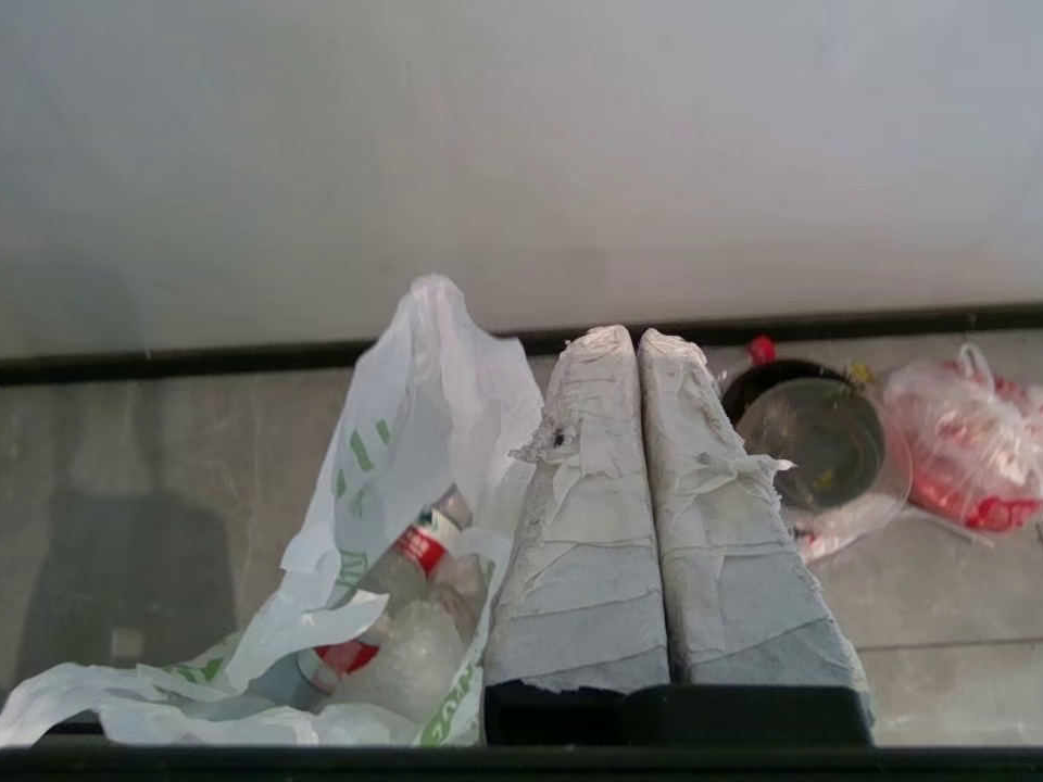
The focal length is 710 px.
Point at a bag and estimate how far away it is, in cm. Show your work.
Pixel: (1007, 443)
Endpoints: (966, 344), (1028, 522)
Apparent size = √((1028 − 966)² + (522 − 344)²) = 188 px
Actual size ≈ 18.8 cm
Distance from the camera = focal length × actual size ÷ apparent size = 710 × 18.8 ÷ 188 = 71.0 cm
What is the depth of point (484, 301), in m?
0.785
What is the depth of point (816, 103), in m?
0.577
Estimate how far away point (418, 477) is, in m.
0.552
